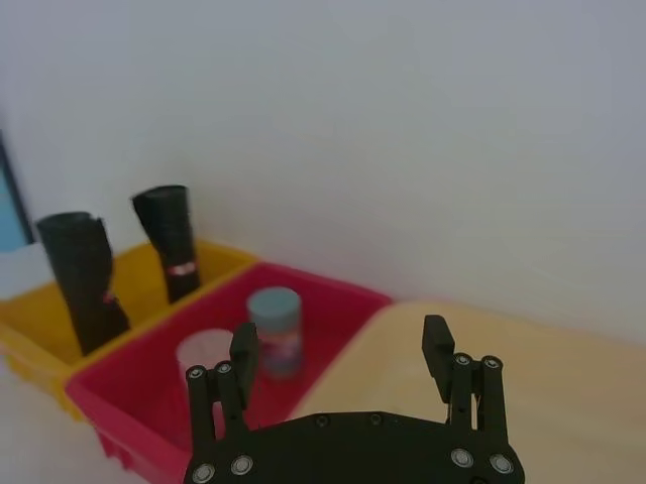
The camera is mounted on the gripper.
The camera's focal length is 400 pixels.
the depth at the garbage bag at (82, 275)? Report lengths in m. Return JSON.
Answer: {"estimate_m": 0.370}
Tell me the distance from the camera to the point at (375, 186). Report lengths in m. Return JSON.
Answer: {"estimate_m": 0.383}
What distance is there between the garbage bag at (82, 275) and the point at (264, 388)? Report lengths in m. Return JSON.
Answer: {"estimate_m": 0.202}
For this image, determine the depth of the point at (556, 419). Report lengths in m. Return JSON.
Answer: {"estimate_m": 0.332}
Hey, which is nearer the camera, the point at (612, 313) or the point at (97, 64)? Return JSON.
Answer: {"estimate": "point at (612, 313)"}
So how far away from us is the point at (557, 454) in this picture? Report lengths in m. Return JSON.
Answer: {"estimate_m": 0.307}
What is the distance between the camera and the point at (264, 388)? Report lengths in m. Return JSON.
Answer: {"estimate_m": 0.379}
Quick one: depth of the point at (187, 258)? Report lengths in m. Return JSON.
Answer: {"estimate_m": 0.456}
